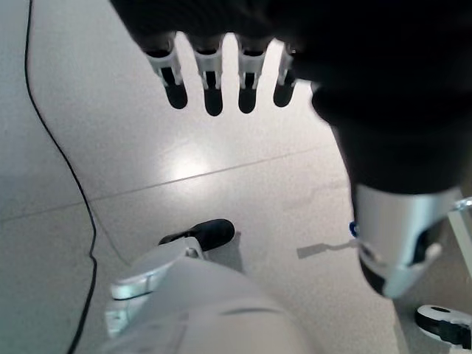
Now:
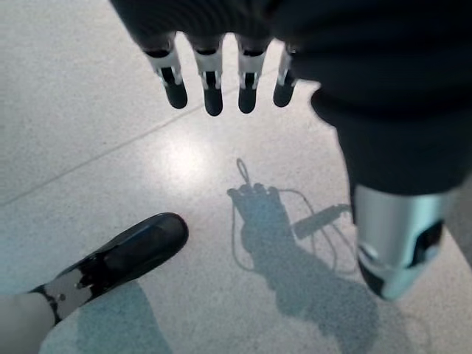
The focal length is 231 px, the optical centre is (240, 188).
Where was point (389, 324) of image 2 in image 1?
[344, 334]
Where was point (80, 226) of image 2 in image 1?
[179, 221]
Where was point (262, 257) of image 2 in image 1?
[279, 270]
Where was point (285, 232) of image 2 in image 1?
[296, 260]
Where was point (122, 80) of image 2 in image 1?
[223, 139]
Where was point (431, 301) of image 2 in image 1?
[372, 328]
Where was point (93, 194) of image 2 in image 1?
[191, 203]
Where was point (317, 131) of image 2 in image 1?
[331, 202]
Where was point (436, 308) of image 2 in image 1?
[374, 334]
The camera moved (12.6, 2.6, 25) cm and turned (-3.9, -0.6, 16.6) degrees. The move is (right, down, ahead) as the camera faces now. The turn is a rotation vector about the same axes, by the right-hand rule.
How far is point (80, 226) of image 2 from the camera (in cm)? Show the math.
Match in image 1: (179, 221)
Lens distortion: small
With the camera's turn undone = (179, 221) rotated by (3.9, 0.6, -16.6) degrees = (192, 221)
Parallax in x = 192 - 80 = 112 px
Pixels from centre = 192 - 240 = -48 px
Depth = (focal length * move right - pixels from centre * move ahead) / parallax = (231 * 12.6 - (-48) * 25) / 112 = (2910.6 - (-1200)) / 112 = 4110.6 / 112 = 36.7 cm
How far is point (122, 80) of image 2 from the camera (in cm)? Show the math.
Match in image 1: (223, 139)
Lens distortion: small
With the camera's turn undone = (223, 139) rotated by (3.9, 0.6, -16.6) degrees = (209, 129)
Parallax in x = 209 - 122 = 87 px
Pixels from centre = 209 - 240 = -31 px
Depth = (focal length * move right - pixels from centre * move ahead) / parallax = (231 * 12.6 - (-31) * 25) / 87 = (2910.6 - (-775)) / 87 = 3685.6 / 87 = 42.4 cm
